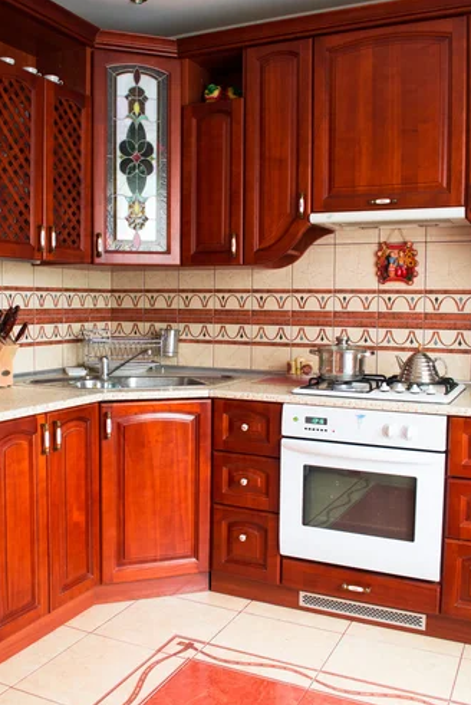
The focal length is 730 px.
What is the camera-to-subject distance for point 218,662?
8.13 ft

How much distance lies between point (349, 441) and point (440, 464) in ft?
1.09

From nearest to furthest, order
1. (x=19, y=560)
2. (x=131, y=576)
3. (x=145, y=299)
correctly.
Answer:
(x=19, y=560) < (x=131, y=576) < (x=145, y=299)

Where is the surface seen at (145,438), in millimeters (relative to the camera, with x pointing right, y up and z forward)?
(-359, -344, 2917)

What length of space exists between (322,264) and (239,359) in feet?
2.02

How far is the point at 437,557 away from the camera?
2.63 m

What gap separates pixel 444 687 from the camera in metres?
2.34

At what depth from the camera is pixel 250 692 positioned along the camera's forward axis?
7.52 feet

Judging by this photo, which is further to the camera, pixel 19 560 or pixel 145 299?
pixel 145 299

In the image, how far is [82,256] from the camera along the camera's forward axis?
3.17 meters

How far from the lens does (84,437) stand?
277 cm

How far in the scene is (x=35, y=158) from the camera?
9.38 ft

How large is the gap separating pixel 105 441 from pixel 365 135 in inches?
62.6

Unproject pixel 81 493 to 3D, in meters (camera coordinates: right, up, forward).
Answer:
(-0.59, -0.54, 2.78)

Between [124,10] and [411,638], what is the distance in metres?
2.82

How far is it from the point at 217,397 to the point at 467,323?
112 cm

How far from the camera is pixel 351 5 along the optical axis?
313 centimetres

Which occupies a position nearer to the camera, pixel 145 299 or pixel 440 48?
pixel 440 48

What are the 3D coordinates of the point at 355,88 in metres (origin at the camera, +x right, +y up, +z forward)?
(0.48, 1.06, 2.93)

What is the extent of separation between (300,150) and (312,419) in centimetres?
112

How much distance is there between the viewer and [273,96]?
10.1 ft

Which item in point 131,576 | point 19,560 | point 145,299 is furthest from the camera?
point 145,299

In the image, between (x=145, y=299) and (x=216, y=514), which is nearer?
(x=216, y=514)
